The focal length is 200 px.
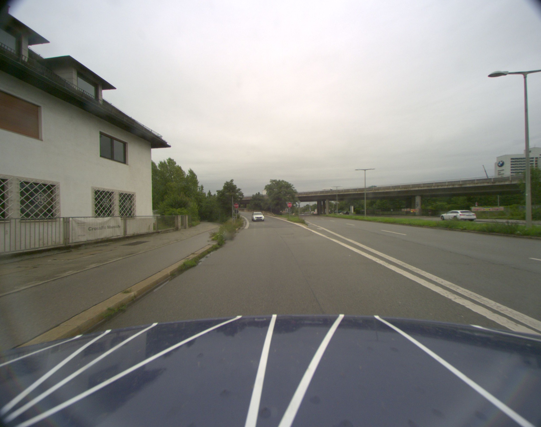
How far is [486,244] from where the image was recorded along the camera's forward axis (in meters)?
8.37

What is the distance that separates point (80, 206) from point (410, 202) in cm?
7960

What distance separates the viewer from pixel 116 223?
9.44 metres

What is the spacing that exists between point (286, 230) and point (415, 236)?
9.10m

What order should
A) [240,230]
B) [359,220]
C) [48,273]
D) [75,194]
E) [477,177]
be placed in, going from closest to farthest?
[48,273] → [75,194] → [240,230] → [359,220] → [477,177]

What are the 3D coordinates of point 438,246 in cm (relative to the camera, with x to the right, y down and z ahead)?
(707, 140, 819)

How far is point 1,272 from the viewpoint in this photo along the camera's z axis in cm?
531

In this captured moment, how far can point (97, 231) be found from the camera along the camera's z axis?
8.43 meters

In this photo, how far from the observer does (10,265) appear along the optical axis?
5.62 metres

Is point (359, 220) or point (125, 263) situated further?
point (359, 220)

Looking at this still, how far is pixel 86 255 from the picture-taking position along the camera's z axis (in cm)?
730

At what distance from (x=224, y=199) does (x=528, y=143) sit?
2898 centimetres

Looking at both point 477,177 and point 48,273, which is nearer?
point 48,273

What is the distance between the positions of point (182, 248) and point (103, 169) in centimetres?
666

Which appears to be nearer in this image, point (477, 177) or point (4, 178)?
point (4, 178)

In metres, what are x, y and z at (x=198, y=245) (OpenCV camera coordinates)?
(-3.44, 1.56, 9.62)

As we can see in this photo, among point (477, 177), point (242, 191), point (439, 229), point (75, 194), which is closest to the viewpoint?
point (75, 194)

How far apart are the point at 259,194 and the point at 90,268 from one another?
222ft

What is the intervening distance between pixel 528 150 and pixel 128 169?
2197cm

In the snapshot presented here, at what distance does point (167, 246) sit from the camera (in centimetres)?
926

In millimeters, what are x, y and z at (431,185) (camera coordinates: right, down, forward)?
(38579, -6761, 46856)

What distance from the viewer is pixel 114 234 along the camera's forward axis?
940 centimetres

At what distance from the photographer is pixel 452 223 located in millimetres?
13148
